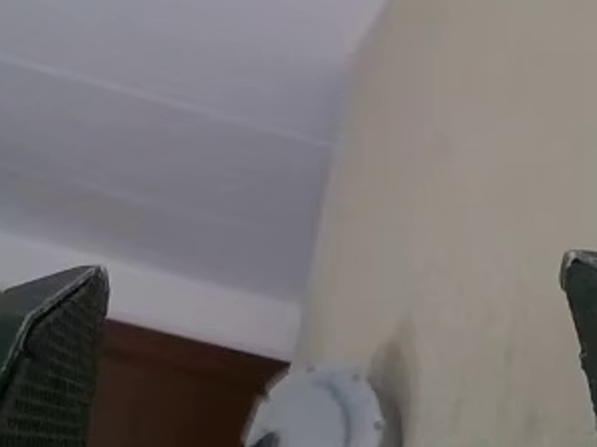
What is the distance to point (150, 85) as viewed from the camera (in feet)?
3.090

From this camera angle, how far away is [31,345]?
7.3cm

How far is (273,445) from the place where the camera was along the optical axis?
0.417 metres

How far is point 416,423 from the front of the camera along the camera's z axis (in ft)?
1.255

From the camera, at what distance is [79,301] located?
0.090 m

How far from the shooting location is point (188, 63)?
35.80 inches

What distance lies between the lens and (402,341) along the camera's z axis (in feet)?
1.425

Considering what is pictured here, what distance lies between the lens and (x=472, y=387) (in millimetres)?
331
